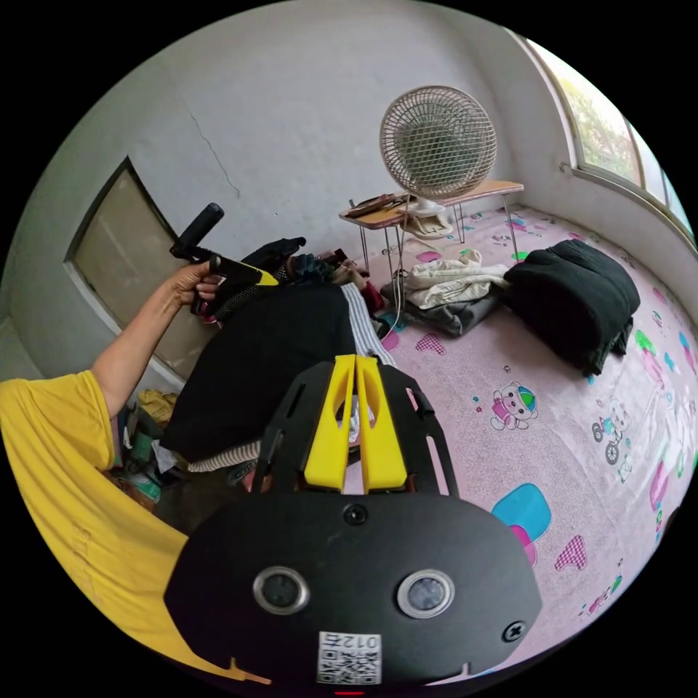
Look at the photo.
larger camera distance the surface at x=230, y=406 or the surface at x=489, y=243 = surface at x=489, y=243
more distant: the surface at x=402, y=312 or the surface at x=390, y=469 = surface at x=402, y=312
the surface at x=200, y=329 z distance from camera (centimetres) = 120
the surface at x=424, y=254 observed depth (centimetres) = 104
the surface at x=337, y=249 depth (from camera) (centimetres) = 108
